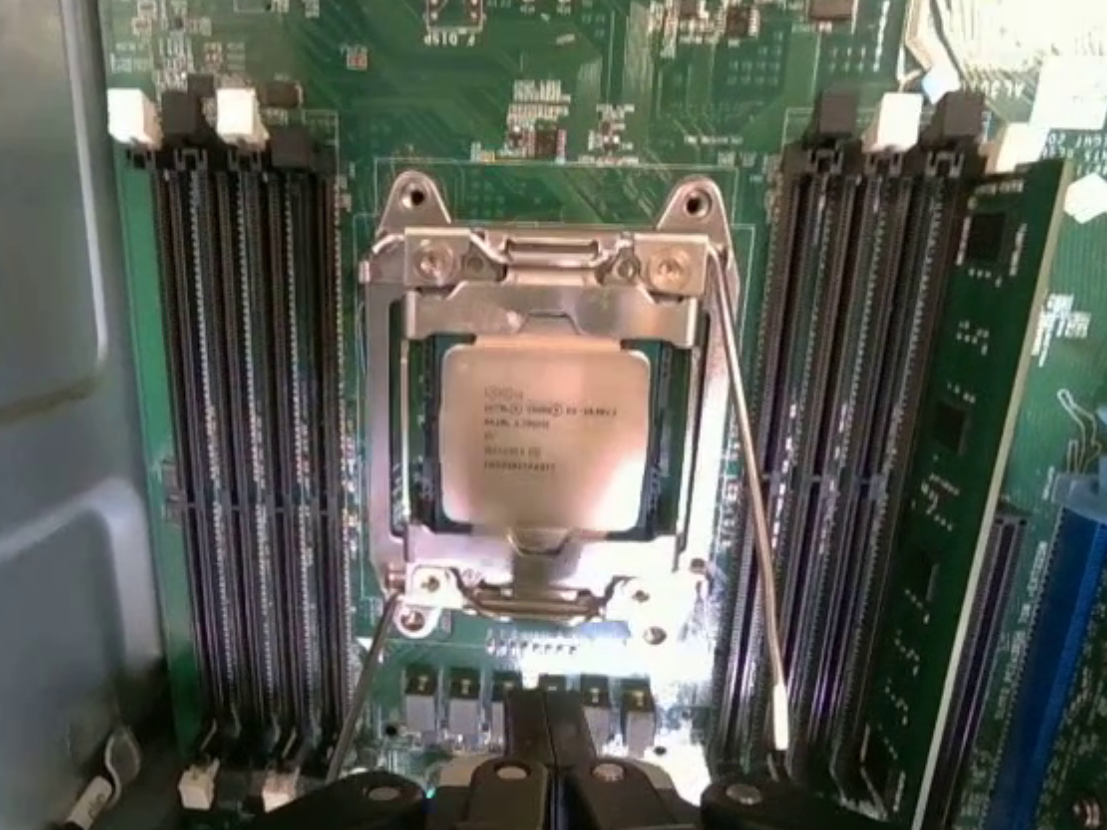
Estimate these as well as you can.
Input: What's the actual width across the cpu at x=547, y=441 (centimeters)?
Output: approximately 4.3 cm
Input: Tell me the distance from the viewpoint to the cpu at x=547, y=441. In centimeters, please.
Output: approximately 16.3 cm
